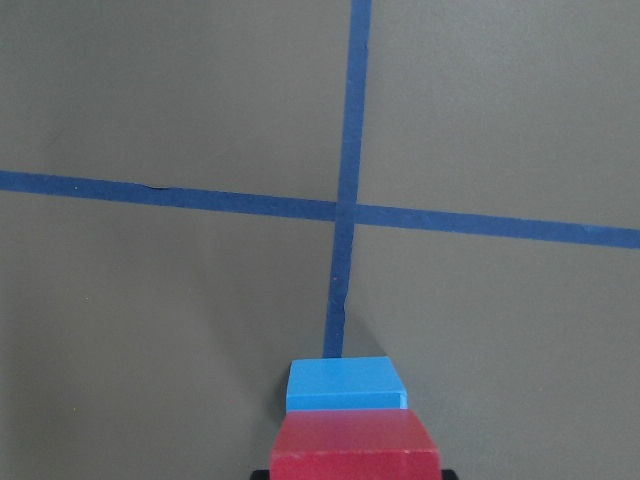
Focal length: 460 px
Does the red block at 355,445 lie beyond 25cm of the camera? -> no
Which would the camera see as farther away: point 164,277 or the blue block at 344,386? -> Point 164,277 sits farther back.
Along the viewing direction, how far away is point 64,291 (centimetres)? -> It's roughly 23.8cm from the lens.
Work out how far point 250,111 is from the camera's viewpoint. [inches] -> Point 250,111 sits about 9.2in away.
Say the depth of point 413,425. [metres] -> That's 0.161m.
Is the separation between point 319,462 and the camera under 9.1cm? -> no
